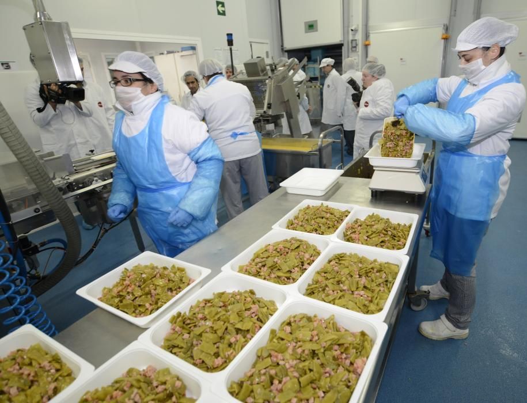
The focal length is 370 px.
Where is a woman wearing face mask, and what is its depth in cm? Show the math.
Pixel: (161, 159)
Endpoints: (128, 52), (187, 247)
Apparent size = √((187 − 128)² + (247 − 52)²) = 204 px
Real size ≈ 88.0 cm
Depth = focal length × real size / apparent size = 370 × 88.0 / 204 = 159.6 cm
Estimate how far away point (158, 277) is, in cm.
119.3
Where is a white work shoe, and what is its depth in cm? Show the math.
Pixel: (442, 330)
Endpoints: (419, 327), (467, 333)
Apparent size = √((467 − 419)² + (333 − 327)²) = 48 px
Real size ≈ 23.6 cm
Depth = focal length × real size / apparent size = 370 × 23.6 / 48 = 181.9 cm
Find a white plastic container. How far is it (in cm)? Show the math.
Pixel: (203, 293)
Endpoints: (154, 350), (263, 281)
Apparent size = √((263 − 154)² + (350 − 281)²) = 129 px
Real size ≈ 39.3 cm
Depth = focal length × real size / apparent size = 370 × 39.3 / 129 = 112.7 cm
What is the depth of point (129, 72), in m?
1.499
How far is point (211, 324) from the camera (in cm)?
103.2
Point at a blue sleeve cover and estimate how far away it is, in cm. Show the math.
Pixel: (203, 179)
Endpoints: (195, 217), (212, 139)
Apparent size = √((212 − 195)² + (217 − 139)²) = 80 px
Real size ≈ 34.5 cm
Depth = focal length × real size / apparent size = 370 × 34.5 / 80 = 159.6 cm
